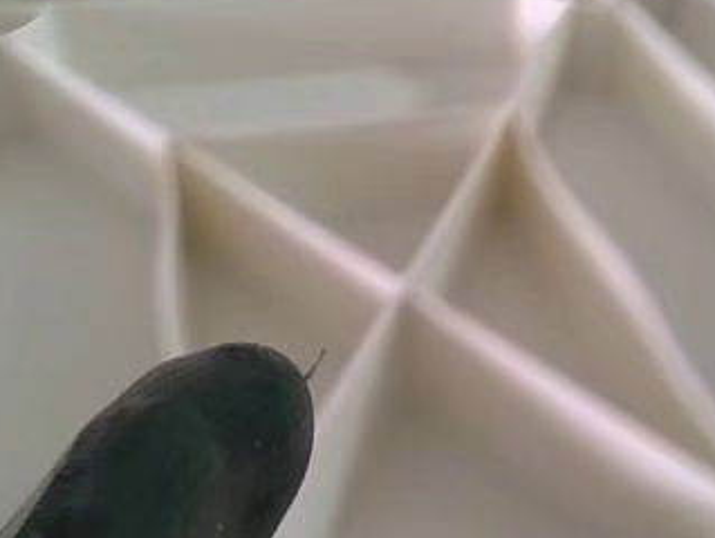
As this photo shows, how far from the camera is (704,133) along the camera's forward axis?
12.41 inches

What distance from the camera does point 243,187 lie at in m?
0.277

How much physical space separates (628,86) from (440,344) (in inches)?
7.20

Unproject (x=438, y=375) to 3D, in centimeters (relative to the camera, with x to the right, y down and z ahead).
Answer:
(2.1, 2.7, 22.7)

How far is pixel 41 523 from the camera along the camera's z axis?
64mm

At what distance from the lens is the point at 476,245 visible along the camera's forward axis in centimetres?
27.4

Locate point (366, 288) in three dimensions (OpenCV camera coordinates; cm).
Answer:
(0.3, 0.5, 24.5)

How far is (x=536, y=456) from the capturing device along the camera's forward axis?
208 mm

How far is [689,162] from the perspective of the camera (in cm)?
31.6

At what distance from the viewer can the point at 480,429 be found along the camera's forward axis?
0.718 ft

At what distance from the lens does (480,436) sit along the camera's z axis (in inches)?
8.59

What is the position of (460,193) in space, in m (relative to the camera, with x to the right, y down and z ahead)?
(0.032, -0.023, 0.279)

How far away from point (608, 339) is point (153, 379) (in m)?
0.172

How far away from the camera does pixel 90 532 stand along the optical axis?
0.209 feet
